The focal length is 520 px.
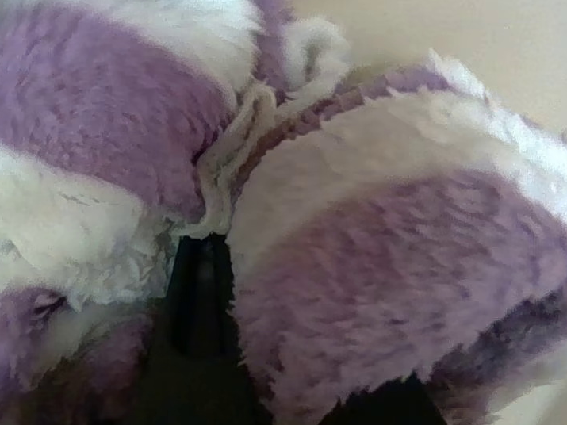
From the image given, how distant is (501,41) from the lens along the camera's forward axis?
4.85 inches

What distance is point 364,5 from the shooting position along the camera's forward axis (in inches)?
4.69

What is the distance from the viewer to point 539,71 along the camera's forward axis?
12.6cm

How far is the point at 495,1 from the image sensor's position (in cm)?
12.0
